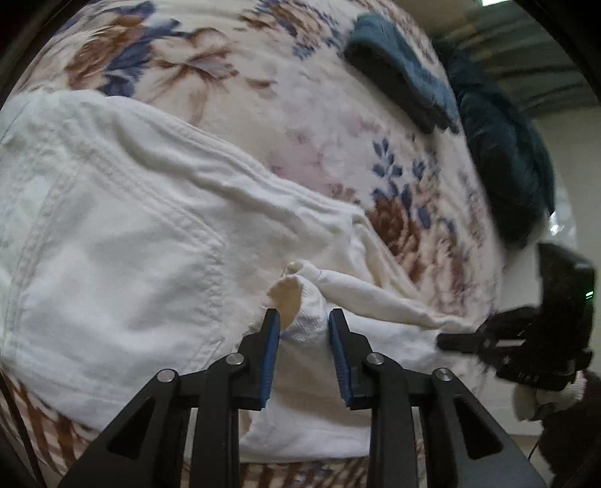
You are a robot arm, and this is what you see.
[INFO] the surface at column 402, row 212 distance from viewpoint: 277 mm
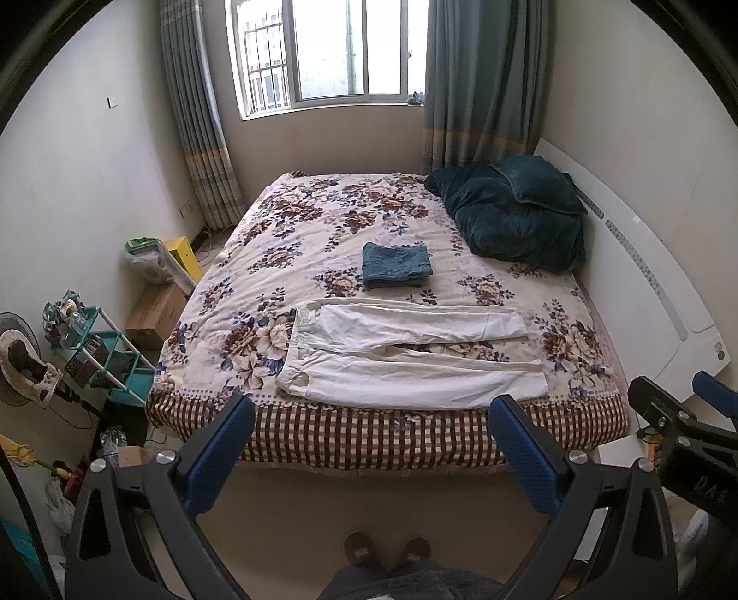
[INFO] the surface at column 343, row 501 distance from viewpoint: 948 mm
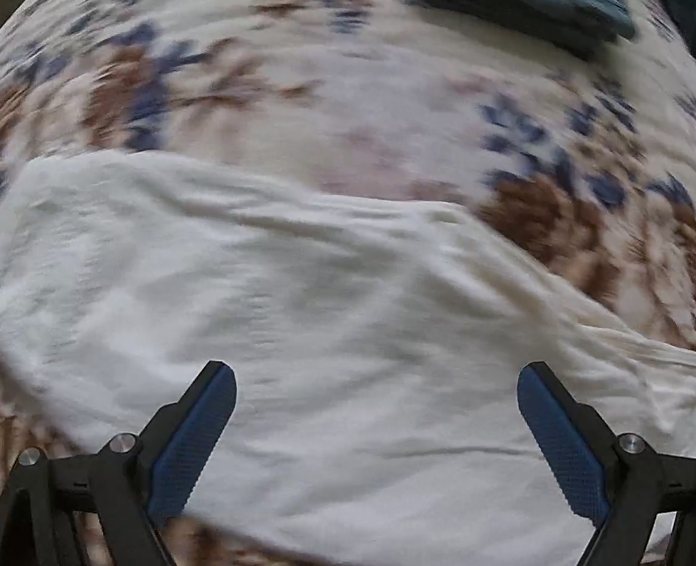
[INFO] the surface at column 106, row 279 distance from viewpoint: 197 mm
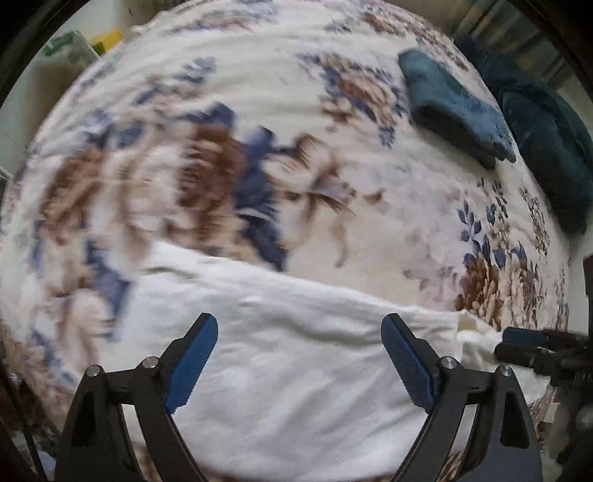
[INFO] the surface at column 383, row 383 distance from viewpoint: 171 mm
